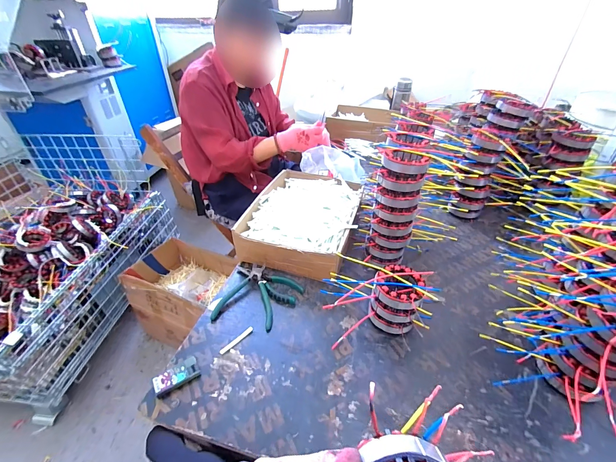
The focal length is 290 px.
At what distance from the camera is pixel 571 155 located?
2.428 feet

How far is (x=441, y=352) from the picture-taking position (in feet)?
1.688

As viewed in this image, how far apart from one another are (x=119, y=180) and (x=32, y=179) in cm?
47.1

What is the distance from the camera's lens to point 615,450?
1.310 ft

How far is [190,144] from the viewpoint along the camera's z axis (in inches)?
40.11

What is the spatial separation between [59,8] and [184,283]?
4.360 feet

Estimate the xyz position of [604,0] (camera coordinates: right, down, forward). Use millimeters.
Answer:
(1099, -856, 1091)

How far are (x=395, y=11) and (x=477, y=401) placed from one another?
6.352 feet

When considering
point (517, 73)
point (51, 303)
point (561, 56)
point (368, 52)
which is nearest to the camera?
point (51, 303)

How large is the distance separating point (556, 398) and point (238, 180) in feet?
3.200

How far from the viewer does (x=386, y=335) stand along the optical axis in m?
0.540

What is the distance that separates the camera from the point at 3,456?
0.879m

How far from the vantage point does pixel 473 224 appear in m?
0.822

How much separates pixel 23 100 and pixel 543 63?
211.8cm

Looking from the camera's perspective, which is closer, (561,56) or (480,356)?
(480,356)

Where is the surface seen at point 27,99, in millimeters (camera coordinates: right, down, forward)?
(-1039, -488, 1089)

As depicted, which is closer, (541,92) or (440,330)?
(440,330)

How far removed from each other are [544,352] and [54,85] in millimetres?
1795

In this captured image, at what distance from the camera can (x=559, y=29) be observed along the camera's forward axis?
4.018ft

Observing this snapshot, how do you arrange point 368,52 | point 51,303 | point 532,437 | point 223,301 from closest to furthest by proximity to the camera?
point 532,437 < point 223,301 < point 51,303 < point 368,52

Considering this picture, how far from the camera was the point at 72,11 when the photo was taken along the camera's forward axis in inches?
51.60

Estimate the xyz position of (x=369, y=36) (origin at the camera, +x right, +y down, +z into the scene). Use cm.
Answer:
(36.6, -115.9, 175.7)
